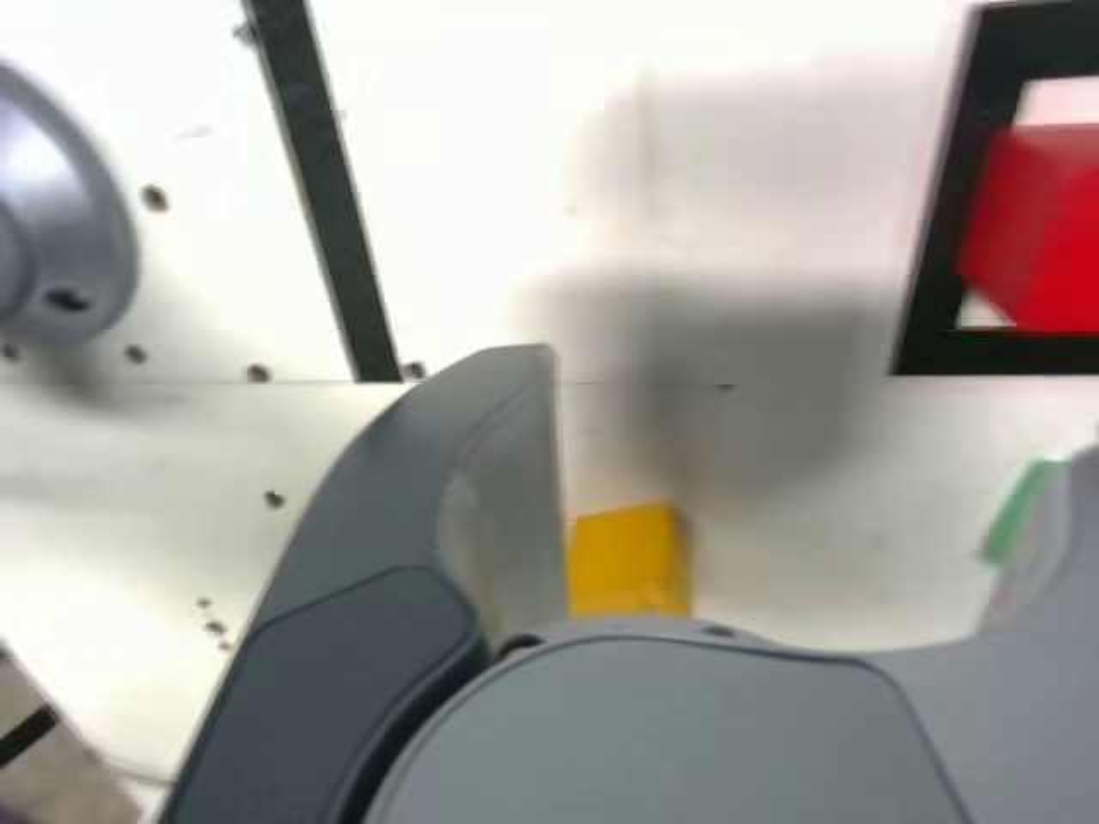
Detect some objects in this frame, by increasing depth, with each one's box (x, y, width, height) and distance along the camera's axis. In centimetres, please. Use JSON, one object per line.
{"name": "red cube", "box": [956, 124, 143, 209], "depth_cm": 16.1}
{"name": "gray metal cylinder", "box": [0, 65, 137, 283], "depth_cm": 22.2}
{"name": "yellow block", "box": [567, 503, 123, 113], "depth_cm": 25.4}

